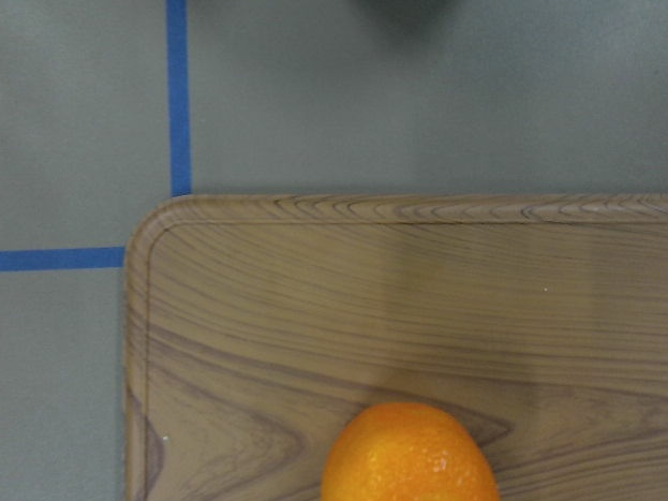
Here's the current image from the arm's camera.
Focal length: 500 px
Q1. Which has the larger distance to the camera, the surface at (421, 433) or the surface at (658, 175)?
A1. the surface at (658, 175)

Q2. I need to know: is the surface at (161, 440) over 30 cm from the camera? (yes/no)
A2. no

Q3. Distance of the surface at (261, 146) from camera < 60 cm? (yes/no)
A3. yes

Q4. Distance from camera to the surface at (54, 88): does it exceed 10 cm? (yes/no)
A4. yes

